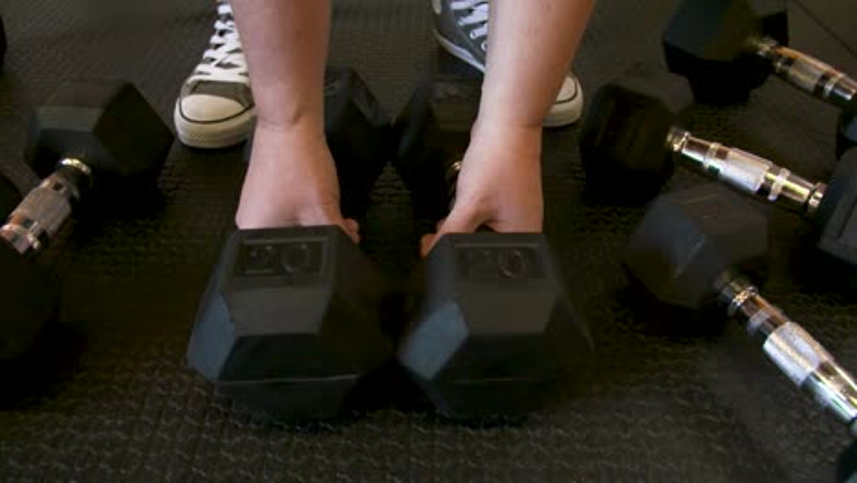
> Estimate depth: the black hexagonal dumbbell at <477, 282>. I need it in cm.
Roughly 64.8 cm.
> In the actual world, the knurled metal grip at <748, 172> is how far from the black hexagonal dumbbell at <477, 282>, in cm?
Roughly 28.9 cm.
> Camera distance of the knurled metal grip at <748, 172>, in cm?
Roughly 81.3 cm.
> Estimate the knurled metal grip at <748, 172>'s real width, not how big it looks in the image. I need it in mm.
Roughly 29 mm.
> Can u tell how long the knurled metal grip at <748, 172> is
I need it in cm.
Roughly 13.0 cm.
